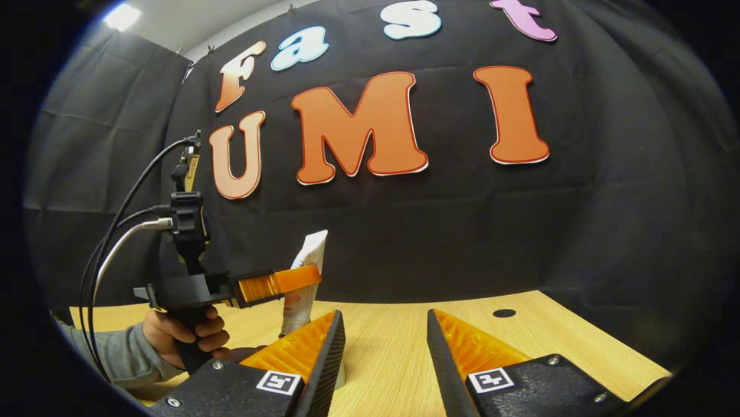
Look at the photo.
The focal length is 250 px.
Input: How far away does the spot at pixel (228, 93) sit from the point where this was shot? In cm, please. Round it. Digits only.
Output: 76
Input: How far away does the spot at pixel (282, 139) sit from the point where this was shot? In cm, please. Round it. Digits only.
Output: 68
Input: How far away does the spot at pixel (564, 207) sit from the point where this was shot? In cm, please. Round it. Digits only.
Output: 45
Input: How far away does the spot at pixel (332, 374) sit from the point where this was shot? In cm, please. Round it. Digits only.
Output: 9
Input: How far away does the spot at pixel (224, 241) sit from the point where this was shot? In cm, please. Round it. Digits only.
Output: 82
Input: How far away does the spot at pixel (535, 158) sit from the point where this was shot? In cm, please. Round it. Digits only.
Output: 46
